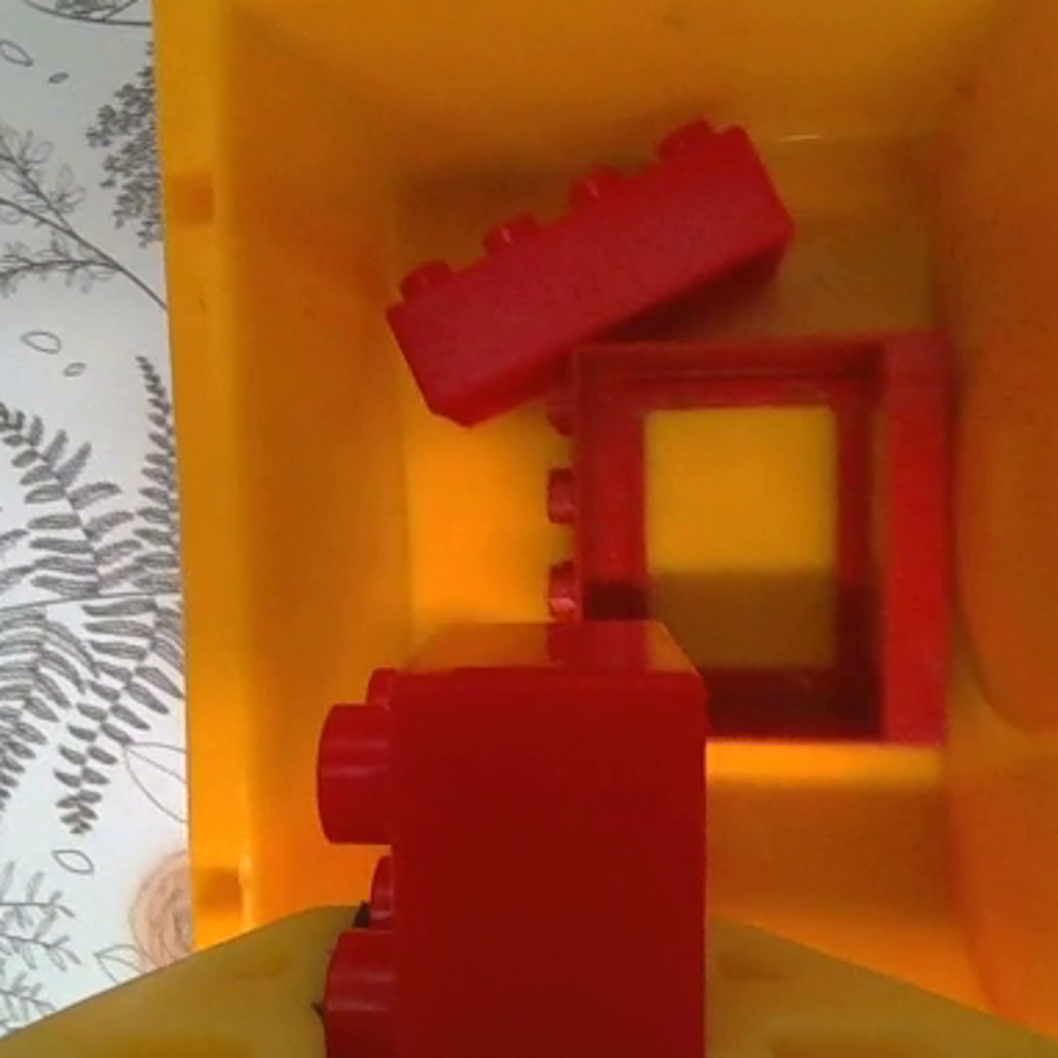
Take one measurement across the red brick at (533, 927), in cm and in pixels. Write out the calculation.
Actual span ~ 1.8 cm
Opposite edges: (391, 927), (702, 927)
Span in pixels = 702 - 391 = 311 px
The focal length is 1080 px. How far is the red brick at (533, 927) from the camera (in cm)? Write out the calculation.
Distance = focal length * actual span / span in pixels = 1080 * 1.8 / 311 = 6.3 cm
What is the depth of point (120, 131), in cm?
21.8
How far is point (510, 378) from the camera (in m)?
0.17
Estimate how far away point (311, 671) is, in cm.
15.5
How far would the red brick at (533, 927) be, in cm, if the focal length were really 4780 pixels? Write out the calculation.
Distance = focal length * actual span / span in pixels = 4780 * 1.8 / 311 = 27.7 cm
